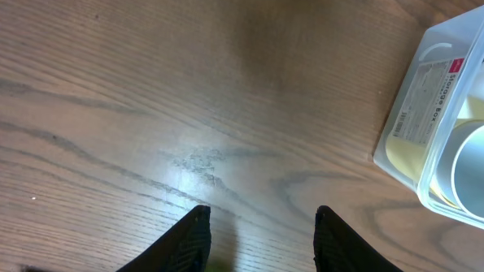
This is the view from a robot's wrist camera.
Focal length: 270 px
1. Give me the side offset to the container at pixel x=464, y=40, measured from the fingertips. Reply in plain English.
The sideways correction needed to align the end effector with the container at pixel x=464, y=40 is 159 mm to the right.
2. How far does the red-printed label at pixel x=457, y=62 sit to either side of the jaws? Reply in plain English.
With respect to the gripper tips, the lateral displacement of the red-printed label at pixel x=457, y=62 is 151 mm to the right.
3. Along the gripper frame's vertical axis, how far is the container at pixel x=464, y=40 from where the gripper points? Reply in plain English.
The tool-frame vertical offset from the gripper line to the container at pixel x=464, y=40 comes out to 45 mm up.
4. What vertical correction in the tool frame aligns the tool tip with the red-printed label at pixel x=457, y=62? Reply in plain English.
The vertical component of the red-printed label at pixel x=457, y=62's offset from the gripper axis, in the wrist image, is 30 mm up.
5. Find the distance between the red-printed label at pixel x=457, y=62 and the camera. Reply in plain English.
The red-printed label at pixel x=457, y=62 appears at a camera distance of 197 mm.
